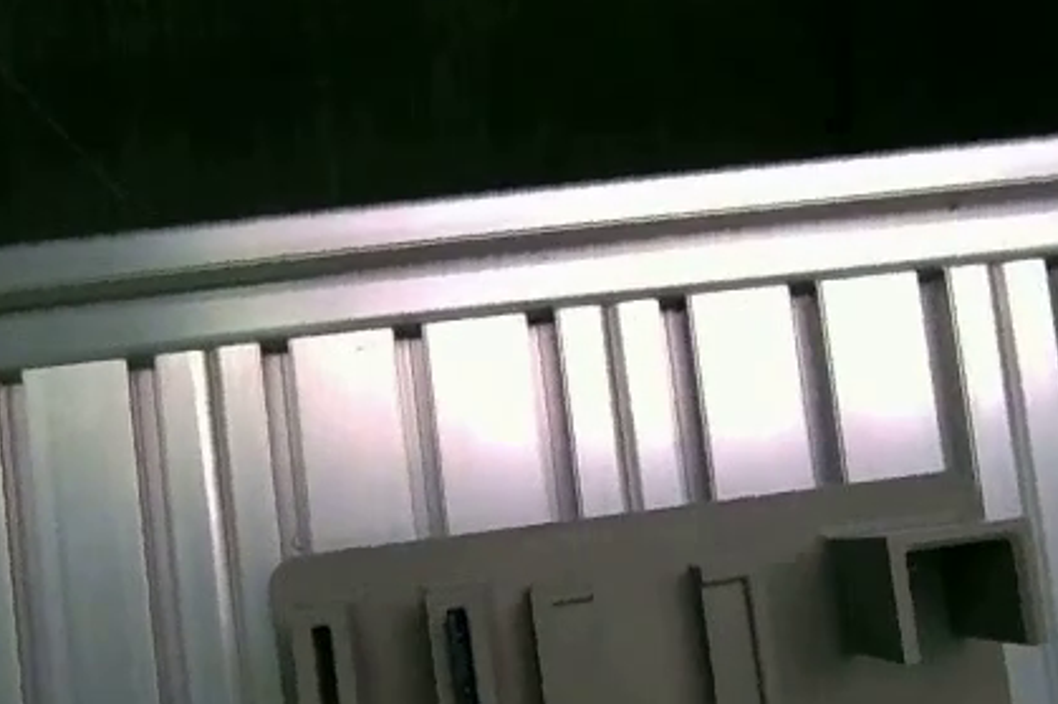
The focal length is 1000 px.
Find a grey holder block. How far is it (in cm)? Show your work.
Pixel: (958, 581)
Endpoints: (839, 604), (1036, 573)
Span in pixels = sqrt((1036 - 839)^2 + (604 - 573)^2) = 199 px
Physical span ≈ 5.0 cm
Distance from the camera = focal length * physical span / span in pixels = 1000 * 5.0 / 199 = 25.1 cm
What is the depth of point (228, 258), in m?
0.293
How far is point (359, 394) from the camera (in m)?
0.294
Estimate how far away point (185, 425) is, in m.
0.292
